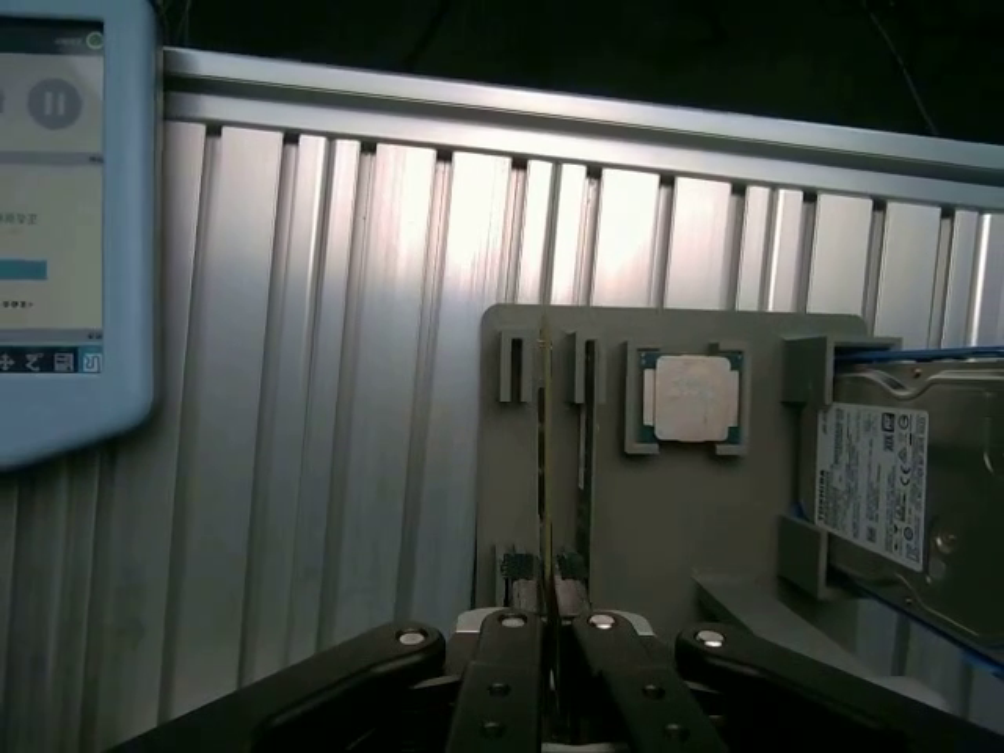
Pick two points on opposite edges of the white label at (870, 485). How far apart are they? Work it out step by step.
Actual size ≈ 6.1 cm
Edges: (868, 549), (874, 405)
Apparent size = √((874 - 868)² + (549 - 405)²) = 144 px
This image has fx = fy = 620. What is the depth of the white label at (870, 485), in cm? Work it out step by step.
Distance = focal length · actual size / apparent size = 620 · 6.1 / 144 = 26.3 cm
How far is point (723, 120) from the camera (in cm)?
32.9
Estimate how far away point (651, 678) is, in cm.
8.8
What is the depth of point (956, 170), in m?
0.337
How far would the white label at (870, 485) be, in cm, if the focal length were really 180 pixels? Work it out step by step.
Distance = focal length · actual size / apparent size = 180 · 6.1 / 144 = 7.6 cm
